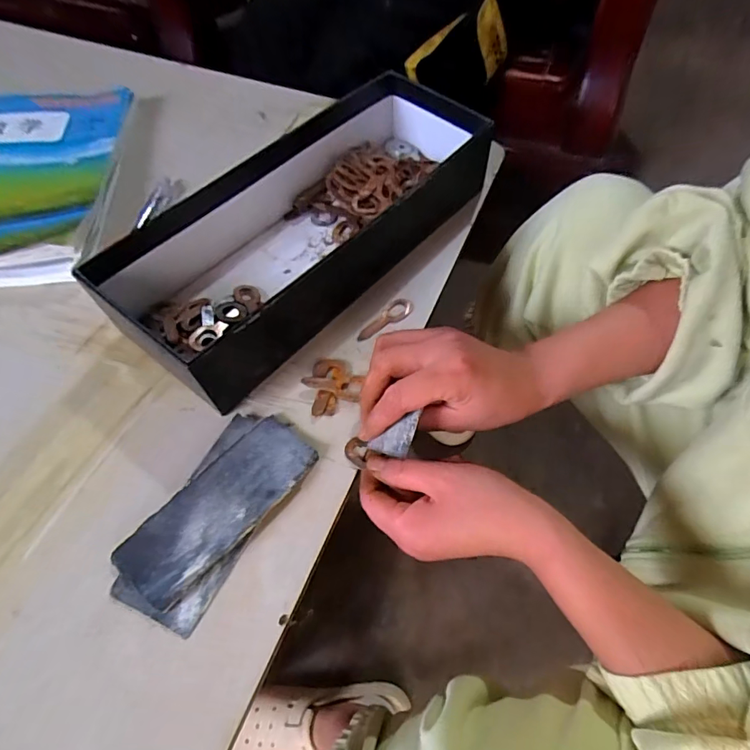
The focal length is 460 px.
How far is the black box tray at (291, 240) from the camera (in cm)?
39.7
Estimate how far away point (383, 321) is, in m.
0.382
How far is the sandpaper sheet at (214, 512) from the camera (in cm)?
30.5
